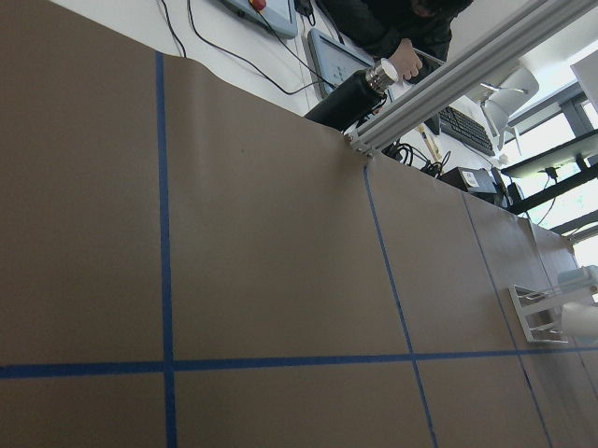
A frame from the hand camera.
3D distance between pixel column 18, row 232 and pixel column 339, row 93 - 0.591 m
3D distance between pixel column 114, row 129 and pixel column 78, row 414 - 0.292 m
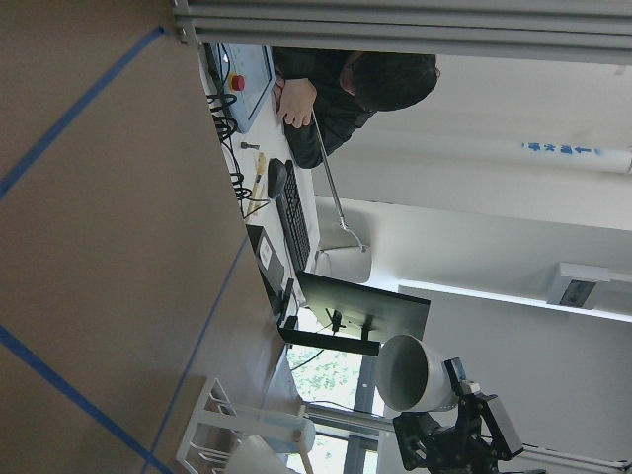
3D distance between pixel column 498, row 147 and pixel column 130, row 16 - 2.268 m
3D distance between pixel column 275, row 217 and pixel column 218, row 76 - 0.537 m
